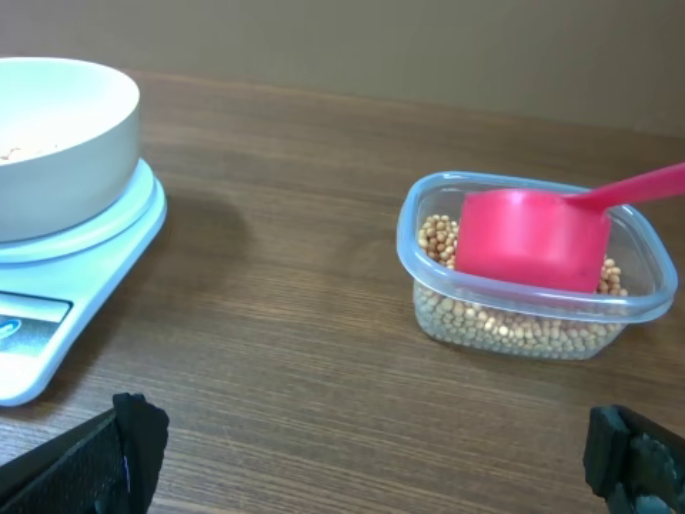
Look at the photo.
How much distance separates the camera from the stiff pink scoop at (x=531, y=236)? A rough figure will do. The distance from the camera to the stiff pink scoop at (x=531, y=236) is 9 inches.
From where this photo was taken, how far away is the spot at pixel (x=550, y=480)? A rough figure will do. The spot at pixel (x=550, y=480) has a depth from the camera of 9 inches.
Identify the one closer to the camera: the spot at pixel (x=403, y=441) or the spot at pixel (x=470, y=107). When the spot at pixel (x=403, y=441) and the spot at pixel (x=470, y=107) are compared by distance to the camera, the closer is the spot at pixel (x=403, y=441).
Can you tell me which is farther away, the spot at pixel (x=434, y=439) or the spot at pixel (x=423, y=361)? Depth comparison of the spot at pixel (x=434, y=439) and the spot at pixel (x=423, y=361): the farther is the spot at pixel (x=423, y=361).
How far does the camera sit from the spot at pixel (x=444, y=187)? A rough figure will do. The z-distance from the camera to the spot at pixel (x=444, y=187) is 13 inches.
